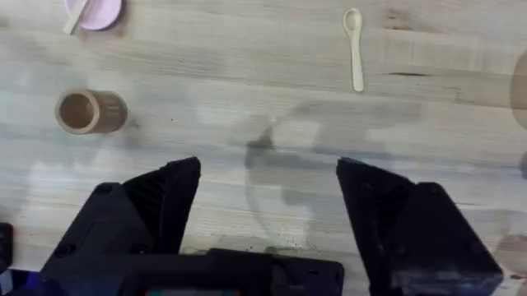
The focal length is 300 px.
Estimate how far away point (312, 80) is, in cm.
41.8
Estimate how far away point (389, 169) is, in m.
0.43
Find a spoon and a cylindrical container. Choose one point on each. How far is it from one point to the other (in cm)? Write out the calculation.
Spoon: pixel (352, 16), depth ≈ 40.7 cm
Cylindrical container: pixel (94, 104), depth ≈ 37.3 cm
Difference across the image ≈ 35.2 cm
Depth difference = 40.7 − 37.3 = 3.4 cm
Straight-line distance = √(difference across the image² + depth difference²) = √(35.2² + 3.4²) = 35.4 cm
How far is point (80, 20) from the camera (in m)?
0.41
